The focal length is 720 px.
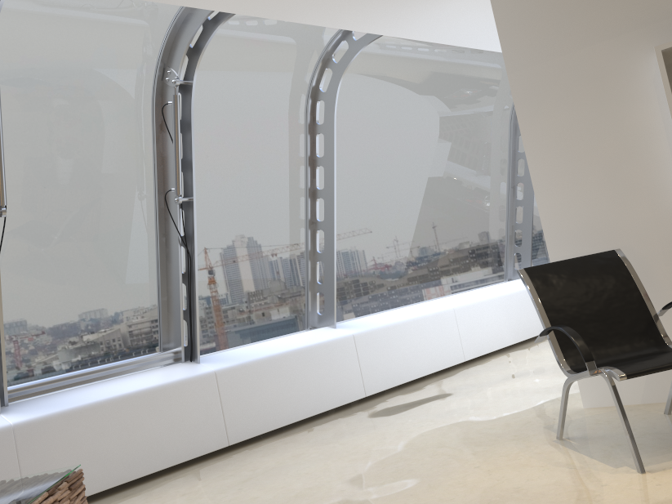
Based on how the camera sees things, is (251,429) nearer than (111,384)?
No

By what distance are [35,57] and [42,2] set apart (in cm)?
41

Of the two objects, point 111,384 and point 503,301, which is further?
point 503,301

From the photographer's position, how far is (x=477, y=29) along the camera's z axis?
595 centimetres

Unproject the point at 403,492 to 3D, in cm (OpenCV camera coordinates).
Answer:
(33, 119, 362)

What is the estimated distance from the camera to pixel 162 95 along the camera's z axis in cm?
546

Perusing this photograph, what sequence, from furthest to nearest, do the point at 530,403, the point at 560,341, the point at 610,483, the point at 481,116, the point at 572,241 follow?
the point at 481,116
the point at 530,403
the point at 572,241
the point at 560,341
the point at 610,483

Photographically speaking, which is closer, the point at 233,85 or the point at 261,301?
the point at 233,85

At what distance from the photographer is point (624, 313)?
4012 mm

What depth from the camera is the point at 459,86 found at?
8.07m

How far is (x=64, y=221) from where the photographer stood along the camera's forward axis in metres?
5.08

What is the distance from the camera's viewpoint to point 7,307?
486 centimetres

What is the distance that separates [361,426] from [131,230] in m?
2.29

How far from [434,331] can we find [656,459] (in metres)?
4.05

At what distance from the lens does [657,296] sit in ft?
14.5

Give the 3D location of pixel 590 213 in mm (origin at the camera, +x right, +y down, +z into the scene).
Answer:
(1586, -240, 4579)

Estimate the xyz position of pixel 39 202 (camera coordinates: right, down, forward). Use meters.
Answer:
(-2.05, -0.34, 4.94)

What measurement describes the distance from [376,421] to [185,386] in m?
1.48

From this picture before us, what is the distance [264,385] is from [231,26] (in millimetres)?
2828

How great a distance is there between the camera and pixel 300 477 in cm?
432

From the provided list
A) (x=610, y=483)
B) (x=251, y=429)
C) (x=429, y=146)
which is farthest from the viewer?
(x=429, y=146)

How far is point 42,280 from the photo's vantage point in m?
5.02

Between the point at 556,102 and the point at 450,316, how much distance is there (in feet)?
11.1
